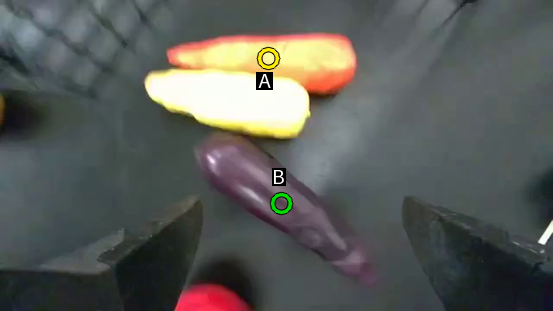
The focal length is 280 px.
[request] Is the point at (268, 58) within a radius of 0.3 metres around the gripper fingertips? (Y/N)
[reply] Y
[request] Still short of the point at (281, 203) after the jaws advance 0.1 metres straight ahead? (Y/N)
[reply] N
